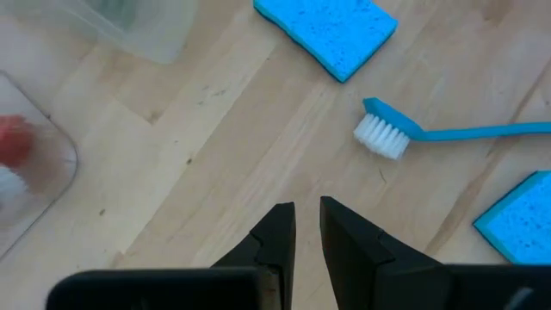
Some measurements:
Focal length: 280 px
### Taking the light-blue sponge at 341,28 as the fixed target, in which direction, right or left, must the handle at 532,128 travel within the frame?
left

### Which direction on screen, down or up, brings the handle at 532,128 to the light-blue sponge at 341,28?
up

